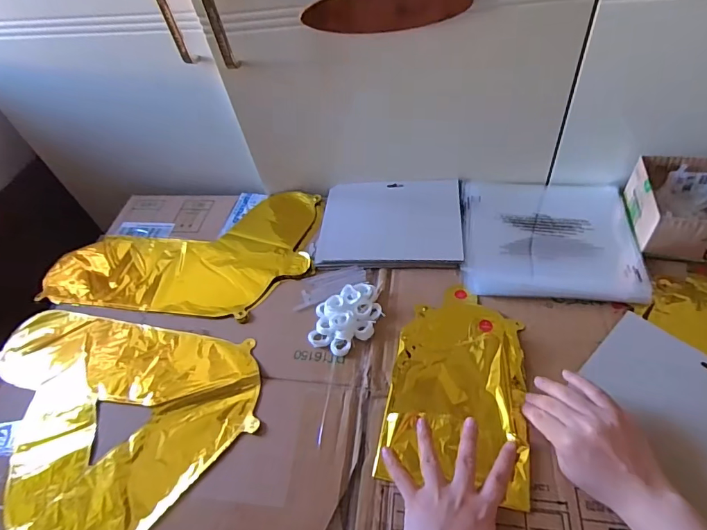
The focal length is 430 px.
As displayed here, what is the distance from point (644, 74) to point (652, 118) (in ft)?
0.22

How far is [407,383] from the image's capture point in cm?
49.3

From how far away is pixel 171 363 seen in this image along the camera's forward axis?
55.1 centimetres

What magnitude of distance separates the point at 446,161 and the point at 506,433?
0.42 m

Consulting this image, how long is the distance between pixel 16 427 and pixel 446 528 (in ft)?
1.69

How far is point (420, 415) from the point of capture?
1.536 feet

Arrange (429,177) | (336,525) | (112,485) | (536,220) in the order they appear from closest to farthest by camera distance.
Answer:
(336,525) < (112,485) < (536,220) < (429,177)

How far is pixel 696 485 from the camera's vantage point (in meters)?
0.40

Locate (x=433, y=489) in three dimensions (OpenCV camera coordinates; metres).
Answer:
(0.075, 0.210, 0.408)

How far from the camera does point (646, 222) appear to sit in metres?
0.55

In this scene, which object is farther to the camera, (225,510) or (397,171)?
(397,171)

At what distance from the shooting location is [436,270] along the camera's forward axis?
1.935 ft

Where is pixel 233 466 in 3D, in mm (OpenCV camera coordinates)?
(-127, 212, 461)

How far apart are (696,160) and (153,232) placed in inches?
31.80

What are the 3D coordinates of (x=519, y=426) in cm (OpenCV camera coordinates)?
(17.2, 16.7, 45.1)

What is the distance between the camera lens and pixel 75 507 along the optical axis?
0.46 meters

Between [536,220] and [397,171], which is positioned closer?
[536,220]

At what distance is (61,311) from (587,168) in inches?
32.40

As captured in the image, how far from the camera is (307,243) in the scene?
65.4 cm

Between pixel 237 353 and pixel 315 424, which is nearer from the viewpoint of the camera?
pixel 315 424

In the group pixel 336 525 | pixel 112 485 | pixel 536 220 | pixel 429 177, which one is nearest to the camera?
pixel 336 525

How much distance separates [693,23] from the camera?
1.780ft

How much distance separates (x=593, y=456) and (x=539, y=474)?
0.217ft
